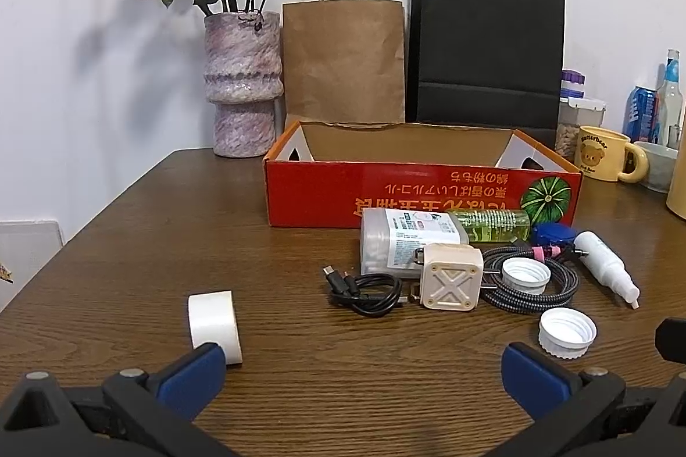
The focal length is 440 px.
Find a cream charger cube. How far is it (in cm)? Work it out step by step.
Pixel: (450, 286)
Edges: (449, 310), (451, 244)
Size in the image = √((451 − 449)² + (310 − 244)²) = 66 px
True size ≈ 4.9 cm
Distance from the camera = focal length × true size / size in the image = 440 × 4.9 / 66 = 32.7 cm
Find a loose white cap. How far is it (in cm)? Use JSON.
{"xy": [566, 332], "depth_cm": 26.3}
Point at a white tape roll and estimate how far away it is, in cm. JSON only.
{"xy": [214, 327], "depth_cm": 22.7}
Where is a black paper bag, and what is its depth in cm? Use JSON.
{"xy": [486, 52], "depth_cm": 64.3}
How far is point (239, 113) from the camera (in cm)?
66.3
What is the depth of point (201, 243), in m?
0.406
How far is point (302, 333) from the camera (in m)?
0.286
